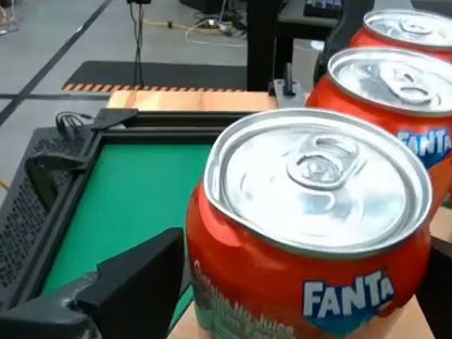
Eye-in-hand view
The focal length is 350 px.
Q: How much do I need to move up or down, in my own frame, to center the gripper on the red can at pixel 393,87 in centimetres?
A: 5 up
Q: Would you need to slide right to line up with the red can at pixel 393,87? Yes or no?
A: yes
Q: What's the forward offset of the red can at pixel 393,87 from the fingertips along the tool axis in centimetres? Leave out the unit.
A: 3
